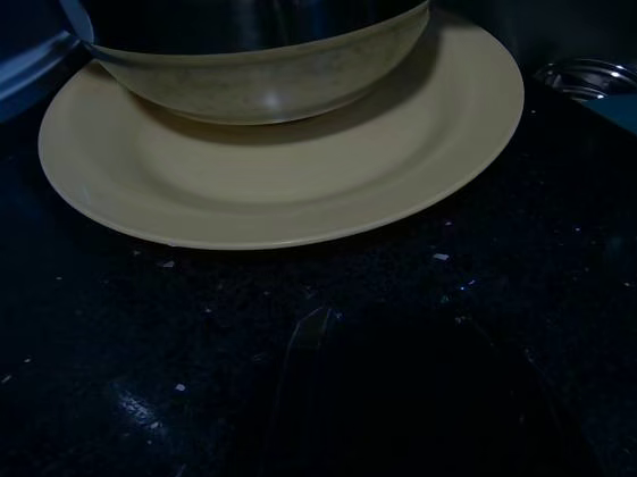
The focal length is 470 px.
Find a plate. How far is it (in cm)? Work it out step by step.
Location: (285, 170)
Opposite edges: (46, 175), (523, 109)
Apparent size = √((523 - 46)² + (175 - 109)²) = 482 px
Physical size ≈ 19.4 cm
Distance = focal length × physical size / apparent size = 470 × 19.4 / 482 = 18.9 cm
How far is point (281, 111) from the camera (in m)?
0.181
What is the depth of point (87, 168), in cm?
18.3
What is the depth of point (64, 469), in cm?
11.9
